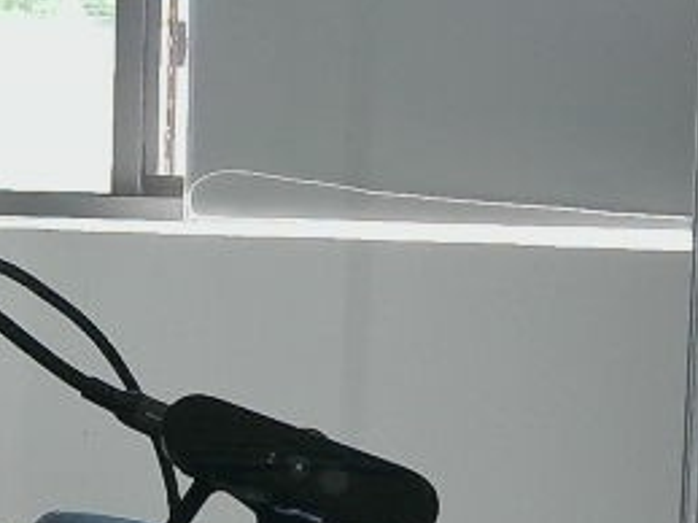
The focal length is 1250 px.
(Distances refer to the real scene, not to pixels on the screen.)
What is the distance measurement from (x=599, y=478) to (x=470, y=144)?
2.462 ft

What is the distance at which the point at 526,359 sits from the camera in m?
2.628

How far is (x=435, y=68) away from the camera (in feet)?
8.564

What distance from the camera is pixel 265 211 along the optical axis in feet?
8.550

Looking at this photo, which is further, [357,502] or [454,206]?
[454,206]

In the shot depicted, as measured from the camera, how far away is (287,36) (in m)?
2.595

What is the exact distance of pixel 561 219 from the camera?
262.7 centimetres

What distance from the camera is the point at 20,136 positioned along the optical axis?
2819mm

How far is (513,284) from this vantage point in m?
2.623

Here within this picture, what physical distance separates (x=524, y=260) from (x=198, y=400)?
2.278 metres

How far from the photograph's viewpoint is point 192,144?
259.8 cm

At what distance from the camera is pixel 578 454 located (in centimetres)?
264.1

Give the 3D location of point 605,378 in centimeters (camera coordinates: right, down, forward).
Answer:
(53.2, 24.6, 263.9)

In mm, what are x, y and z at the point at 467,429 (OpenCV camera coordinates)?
(247, 353, 2626)

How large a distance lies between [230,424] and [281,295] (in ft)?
7.295

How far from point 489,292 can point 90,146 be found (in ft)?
3.151

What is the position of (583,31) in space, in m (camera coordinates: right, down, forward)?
(0.479, -0.472, 2.620)

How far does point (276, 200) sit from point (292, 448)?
223.6cm

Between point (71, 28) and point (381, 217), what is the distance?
33.34 inches
